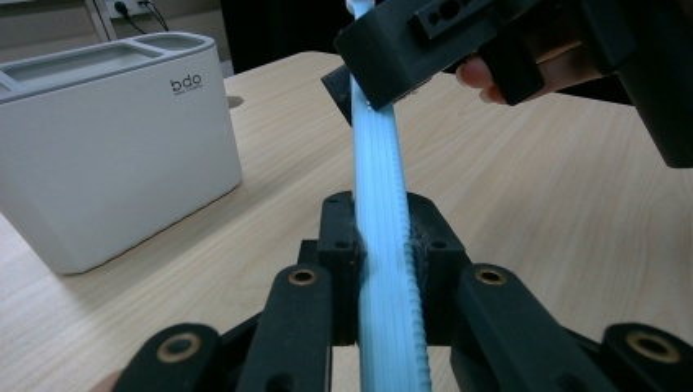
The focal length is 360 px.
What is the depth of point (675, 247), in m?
0.221
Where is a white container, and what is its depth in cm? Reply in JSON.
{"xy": [118, 152], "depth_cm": 20.3}
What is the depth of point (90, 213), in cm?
20.4
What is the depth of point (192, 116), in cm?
22.9
